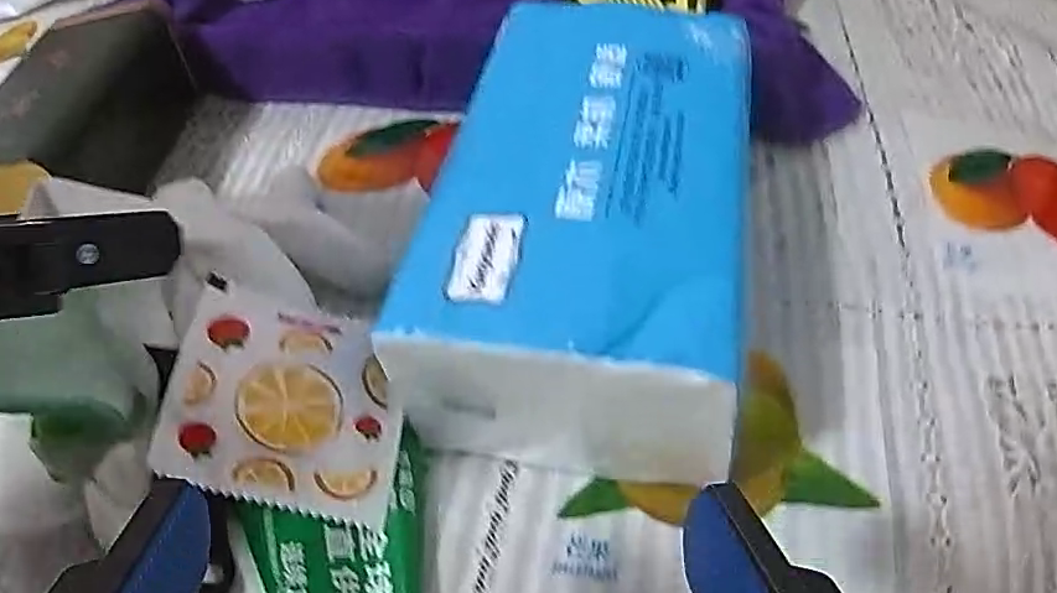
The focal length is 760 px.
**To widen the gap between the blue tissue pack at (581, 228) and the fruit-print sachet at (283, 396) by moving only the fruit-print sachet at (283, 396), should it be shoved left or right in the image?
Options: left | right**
left

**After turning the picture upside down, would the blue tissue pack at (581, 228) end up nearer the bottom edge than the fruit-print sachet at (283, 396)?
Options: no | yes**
yes

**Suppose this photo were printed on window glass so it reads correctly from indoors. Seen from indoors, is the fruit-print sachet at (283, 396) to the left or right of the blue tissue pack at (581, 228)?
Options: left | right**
left

